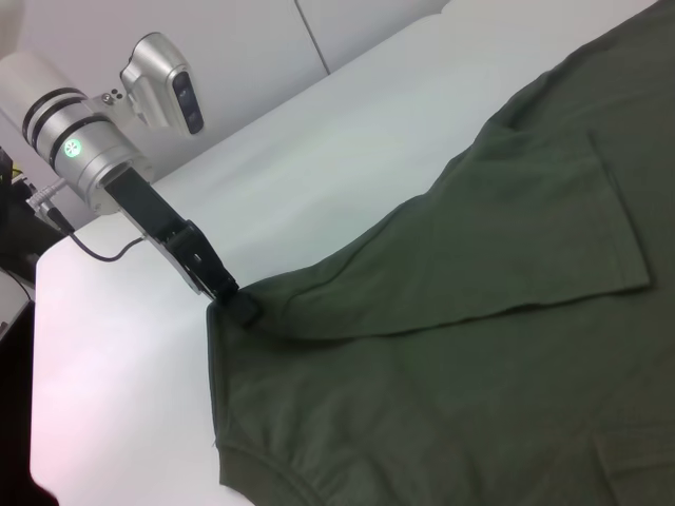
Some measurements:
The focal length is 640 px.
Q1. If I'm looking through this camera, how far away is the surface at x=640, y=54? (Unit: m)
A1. Around 0.554m.

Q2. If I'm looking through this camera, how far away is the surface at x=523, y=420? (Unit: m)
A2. Around 0.330m.

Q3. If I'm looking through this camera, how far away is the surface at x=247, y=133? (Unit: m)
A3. Around 0.819m.

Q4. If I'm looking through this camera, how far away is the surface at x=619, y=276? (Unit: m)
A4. Around 0.371m.

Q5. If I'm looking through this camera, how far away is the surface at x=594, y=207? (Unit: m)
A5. Around 0.426m.

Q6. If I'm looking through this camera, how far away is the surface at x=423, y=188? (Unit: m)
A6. Around 0.543m.

